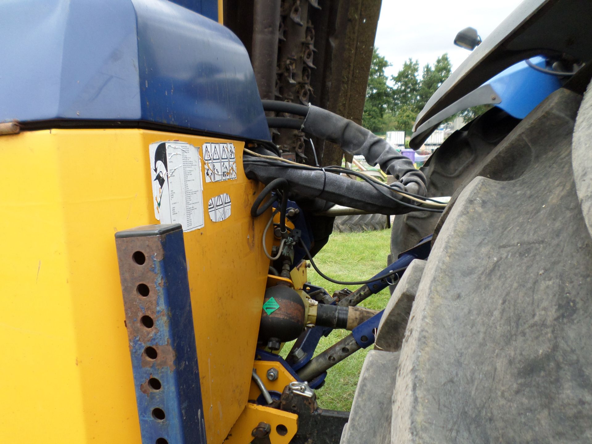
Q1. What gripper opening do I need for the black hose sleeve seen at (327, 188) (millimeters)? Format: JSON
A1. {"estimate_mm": 96}

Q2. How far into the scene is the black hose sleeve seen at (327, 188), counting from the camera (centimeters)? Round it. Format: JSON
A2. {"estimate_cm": 206}

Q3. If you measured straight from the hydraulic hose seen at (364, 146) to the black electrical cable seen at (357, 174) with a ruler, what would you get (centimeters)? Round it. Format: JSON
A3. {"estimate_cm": 33}

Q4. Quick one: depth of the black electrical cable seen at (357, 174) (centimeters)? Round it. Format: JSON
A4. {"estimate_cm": 215}

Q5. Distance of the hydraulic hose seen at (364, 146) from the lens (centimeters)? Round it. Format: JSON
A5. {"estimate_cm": 244}

